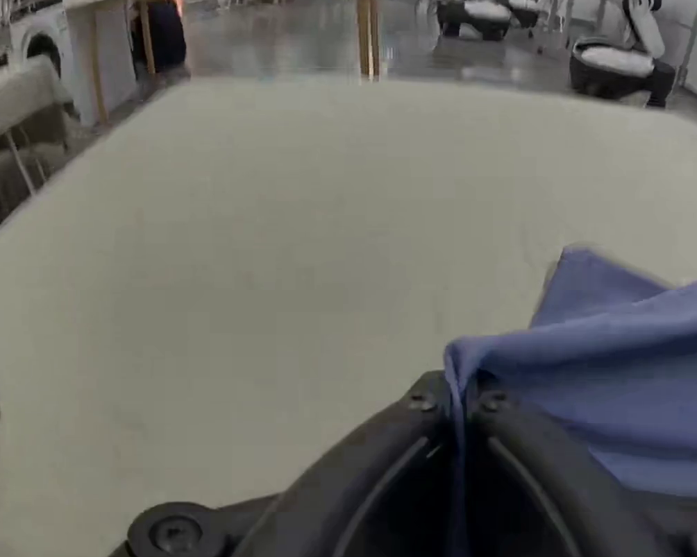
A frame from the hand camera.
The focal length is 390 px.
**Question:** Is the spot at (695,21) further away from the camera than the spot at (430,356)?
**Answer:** yes

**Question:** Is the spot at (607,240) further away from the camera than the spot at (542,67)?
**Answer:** no

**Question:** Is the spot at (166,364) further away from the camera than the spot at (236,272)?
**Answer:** no

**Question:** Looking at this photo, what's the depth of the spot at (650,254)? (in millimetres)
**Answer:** roughly 414 mm

